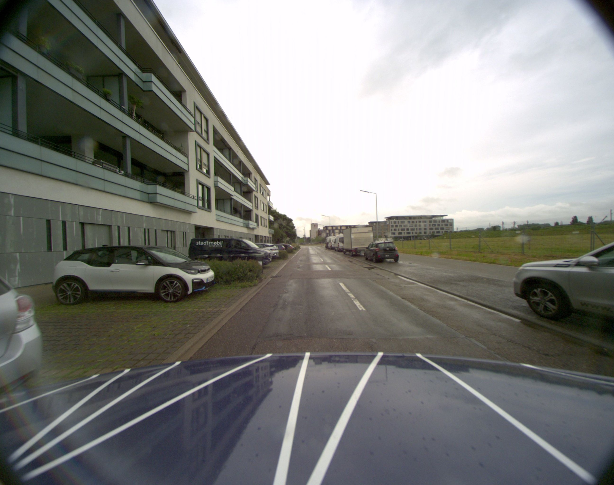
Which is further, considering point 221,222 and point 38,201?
point 221,222

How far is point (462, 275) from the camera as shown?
9051mm

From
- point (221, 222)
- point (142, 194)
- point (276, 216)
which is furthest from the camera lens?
point (276, 216)

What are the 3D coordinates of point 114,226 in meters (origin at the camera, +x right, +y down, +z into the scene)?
(-10.03, -0.93, 11.18)

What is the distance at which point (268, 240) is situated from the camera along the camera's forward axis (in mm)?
55635

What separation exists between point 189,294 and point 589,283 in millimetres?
8046

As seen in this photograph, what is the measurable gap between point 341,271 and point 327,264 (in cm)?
382

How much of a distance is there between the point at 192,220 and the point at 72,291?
13.9 metres

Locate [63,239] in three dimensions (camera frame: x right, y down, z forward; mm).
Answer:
(-10043, -208, 8850)

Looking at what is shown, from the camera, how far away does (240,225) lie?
3189 centimetres

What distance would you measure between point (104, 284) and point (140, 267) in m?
1.23

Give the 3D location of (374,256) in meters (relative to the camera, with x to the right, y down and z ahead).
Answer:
(4.60, 0.80, 14.89)

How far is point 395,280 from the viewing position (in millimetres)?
8925

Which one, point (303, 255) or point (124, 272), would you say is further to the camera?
point (303, 255)

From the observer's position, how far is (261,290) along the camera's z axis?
25.9 feet

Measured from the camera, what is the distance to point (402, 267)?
12.3 metres

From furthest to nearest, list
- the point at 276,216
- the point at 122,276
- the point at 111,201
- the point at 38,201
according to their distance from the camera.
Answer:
the point at 276,216 > the point at 111,201 > the point at 38,201 > the point at 122,276

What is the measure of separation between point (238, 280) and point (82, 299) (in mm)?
4081

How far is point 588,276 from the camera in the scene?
344cm

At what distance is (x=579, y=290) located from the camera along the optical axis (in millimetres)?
3519

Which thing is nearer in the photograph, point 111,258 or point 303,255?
point 111,258

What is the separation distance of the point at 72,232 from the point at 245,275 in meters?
7.89

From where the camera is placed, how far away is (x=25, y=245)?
7.65 meters
